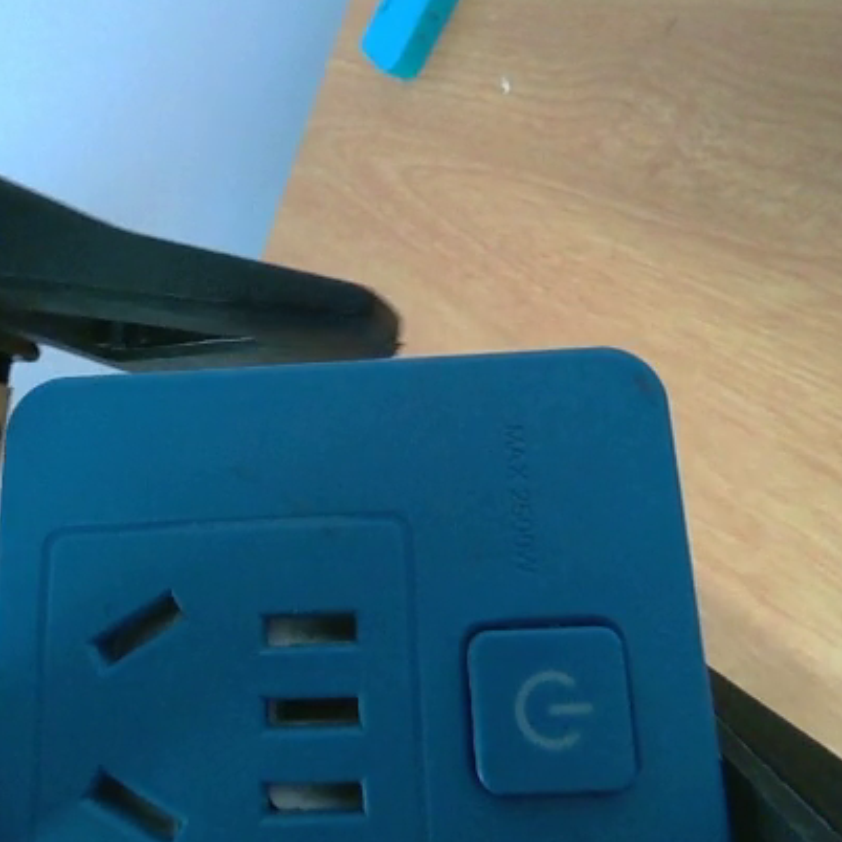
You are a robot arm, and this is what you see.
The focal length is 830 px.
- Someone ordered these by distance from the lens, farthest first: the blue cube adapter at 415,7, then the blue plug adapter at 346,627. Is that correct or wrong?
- Correct.
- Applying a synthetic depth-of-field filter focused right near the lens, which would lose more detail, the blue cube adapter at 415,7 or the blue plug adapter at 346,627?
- The blue cube adapter.
